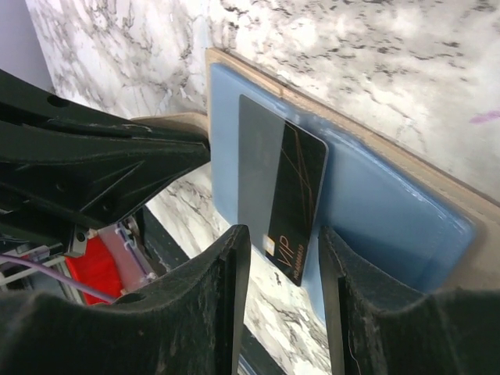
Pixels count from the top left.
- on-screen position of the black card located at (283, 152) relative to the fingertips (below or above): above
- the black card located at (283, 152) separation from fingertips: 0.035 metres
